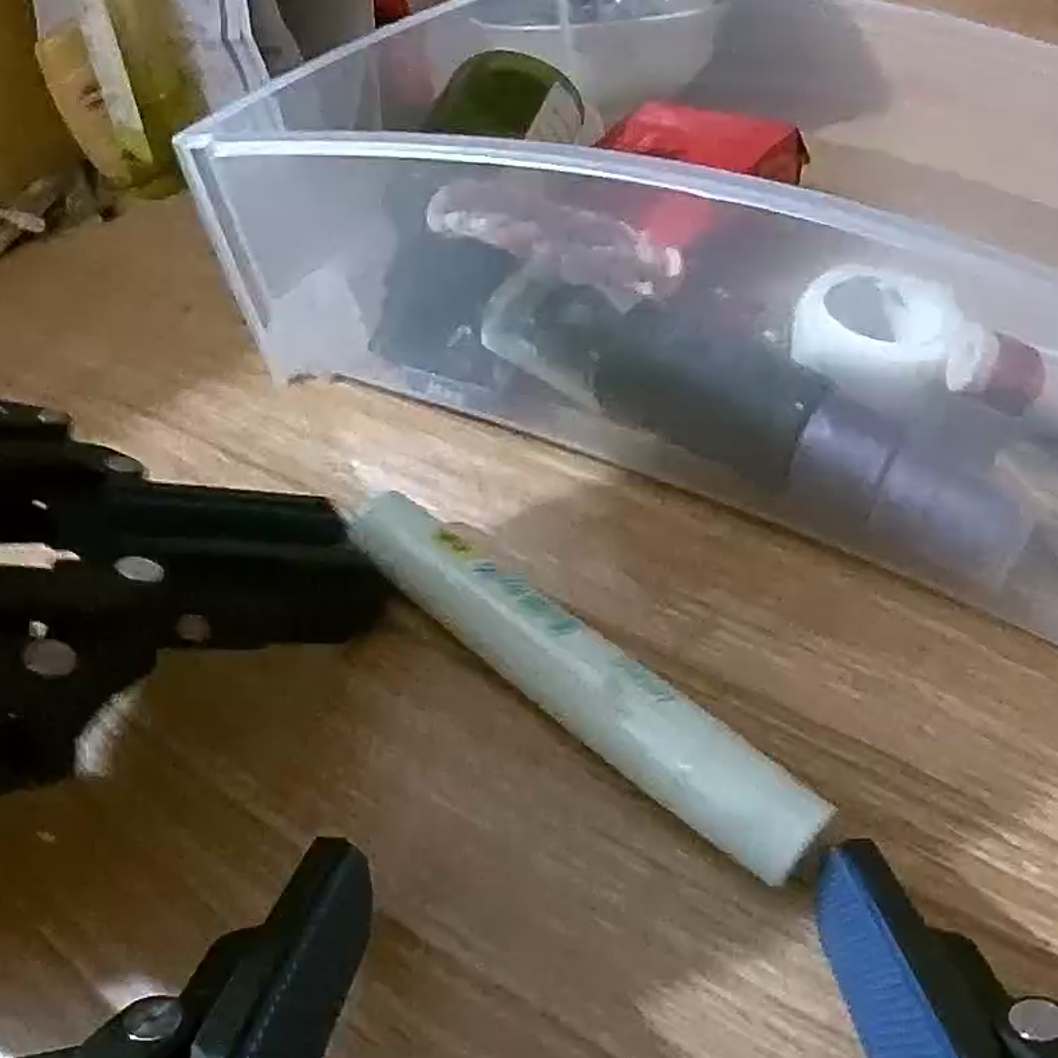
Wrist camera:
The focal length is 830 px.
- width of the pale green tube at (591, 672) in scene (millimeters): 16
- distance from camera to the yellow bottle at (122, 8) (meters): 0.237
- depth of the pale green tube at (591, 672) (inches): 5.3
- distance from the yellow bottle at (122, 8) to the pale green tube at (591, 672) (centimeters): 36.5
